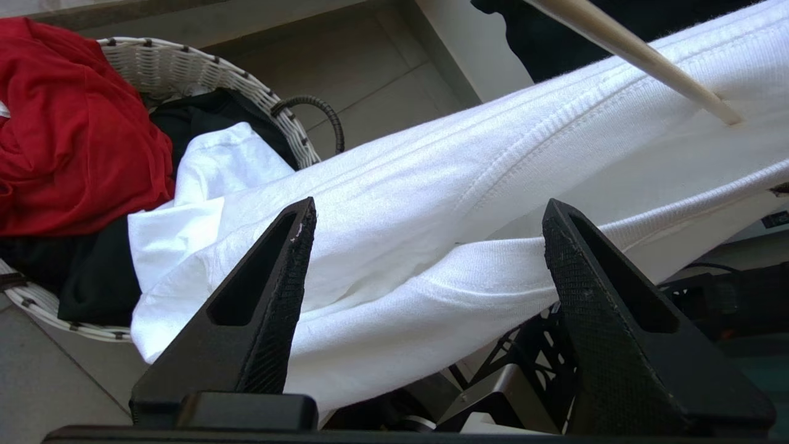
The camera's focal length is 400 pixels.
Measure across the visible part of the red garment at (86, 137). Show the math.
Real span: about 21.6 cm
Edge pixels: (86, 39), (86, 233)
Span in the image = 233 - 39 = 194 px
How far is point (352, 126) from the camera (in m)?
1.160
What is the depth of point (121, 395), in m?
0.632
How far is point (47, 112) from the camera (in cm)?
38.3
